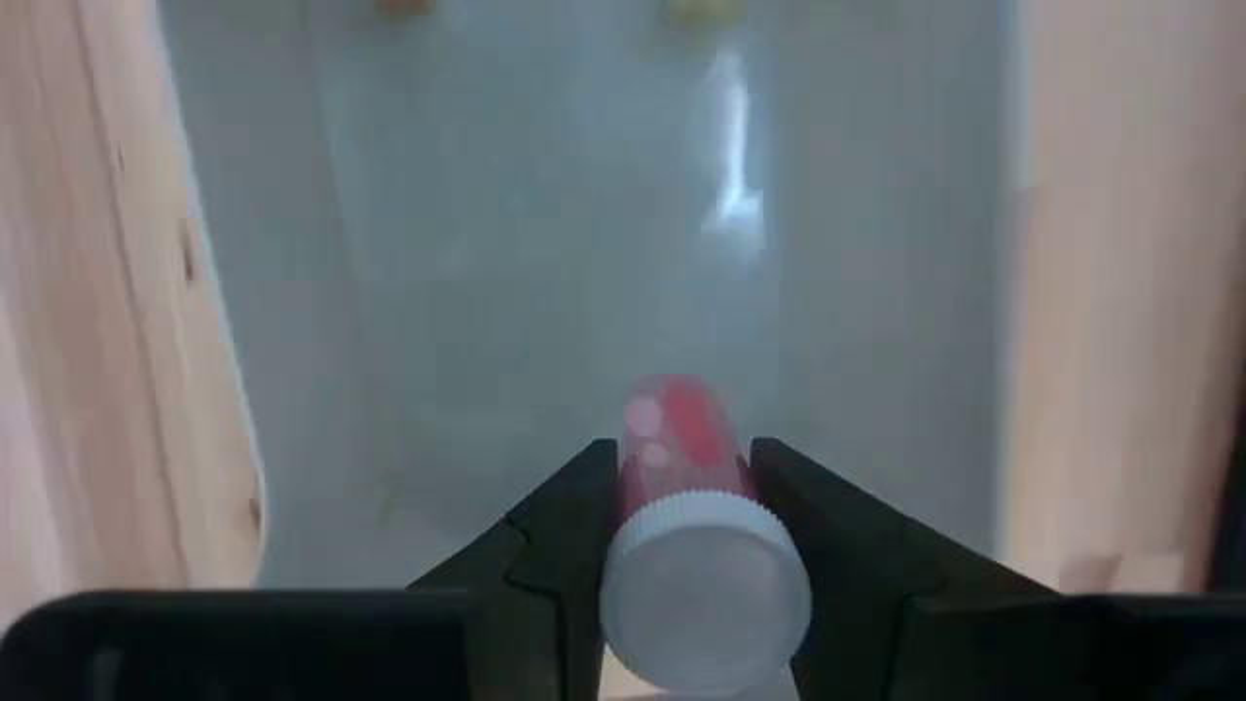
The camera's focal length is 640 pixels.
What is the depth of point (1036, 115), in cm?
16.8
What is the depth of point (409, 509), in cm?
18.1
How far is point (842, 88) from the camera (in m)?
0.16
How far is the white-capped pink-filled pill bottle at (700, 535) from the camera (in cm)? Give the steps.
True size: about 2.0 cm
Opposite edges: (616, 535), (789, 535)
Size in pixels = 789 - 616 = 173 px
Depth = focal length * true size / size in pixels = 640 * 2.0 / 173 = 7.4 cm
